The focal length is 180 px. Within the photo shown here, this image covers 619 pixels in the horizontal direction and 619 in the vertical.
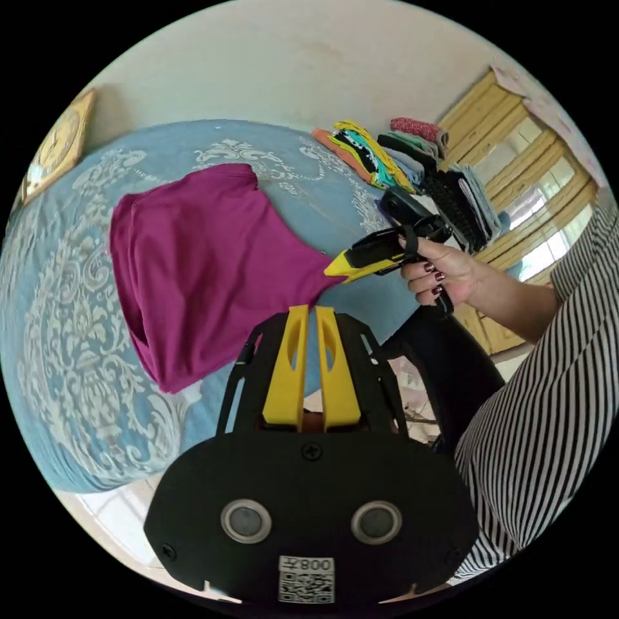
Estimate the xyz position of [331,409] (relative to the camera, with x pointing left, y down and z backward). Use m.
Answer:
(-0.008, 0.037, -0.065)

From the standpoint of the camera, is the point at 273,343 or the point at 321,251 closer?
the point at 273,343

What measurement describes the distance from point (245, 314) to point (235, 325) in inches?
0.95

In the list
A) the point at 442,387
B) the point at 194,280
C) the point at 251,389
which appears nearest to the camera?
the point at 251,389

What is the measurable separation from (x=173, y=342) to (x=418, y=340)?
0.575 meters

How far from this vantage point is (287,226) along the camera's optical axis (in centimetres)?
38.5

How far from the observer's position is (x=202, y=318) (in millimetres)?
226

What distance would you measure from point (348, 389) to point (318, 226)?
44.4 cm

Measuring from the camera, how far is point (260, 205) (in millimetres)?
363

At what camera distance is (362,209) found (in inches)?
23.19

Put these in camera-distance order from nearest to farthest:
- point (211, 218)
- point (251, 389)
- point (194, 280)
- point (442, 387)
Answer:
point (251, 389), point (194, 280), point (211, 218), point (442, 387)

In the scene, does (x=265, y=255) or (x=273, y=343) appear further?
(x=265, y=255)

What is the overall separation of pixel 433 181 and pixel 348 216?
3.033 feet

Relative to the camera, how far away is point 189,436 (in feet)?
0.544

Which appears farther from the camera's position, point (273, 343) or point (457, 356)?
point (457, 356)

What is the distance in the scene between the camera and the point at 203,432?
0.176 meters

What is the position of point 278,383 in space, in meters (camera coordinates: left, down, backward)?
(0.015, 0.029, -0.074)

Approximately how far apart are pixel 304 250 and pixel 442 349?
45.6 centimetres

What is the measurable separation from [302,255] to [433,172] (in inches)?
52.31

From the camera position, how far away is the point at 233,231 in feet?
1.008

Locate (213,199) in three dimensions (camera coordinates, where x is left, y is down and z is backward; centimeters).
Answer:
(21.7, -25.5, -31.6)

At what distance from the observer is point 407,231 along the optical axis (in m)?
0.172

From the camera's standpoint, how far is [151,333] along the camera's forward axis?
0.185 meters
